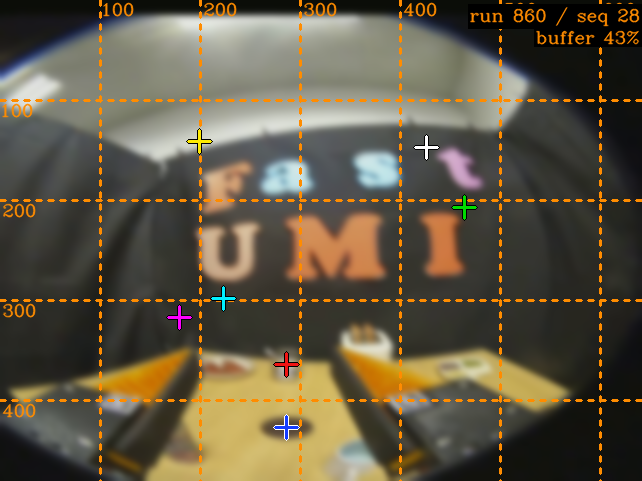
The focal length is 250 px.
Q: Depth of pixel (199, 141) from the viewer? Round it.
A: 1.50 m
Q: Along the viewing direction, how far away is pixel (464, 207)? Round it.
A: 0.94 m
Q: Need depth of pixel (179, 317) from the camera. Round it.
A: 1.11 m
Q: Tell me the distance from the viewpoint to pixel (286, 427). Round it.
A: 0.39 m
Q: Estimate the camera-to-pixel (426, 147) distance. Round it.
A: 1.03 m
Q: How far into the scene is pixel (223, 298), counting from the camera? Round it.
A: 1.08 m
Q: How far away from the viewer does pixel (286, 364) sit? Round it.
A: 0.69 m
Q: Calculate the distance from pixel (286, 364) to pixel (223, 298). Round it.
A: 0.54 m
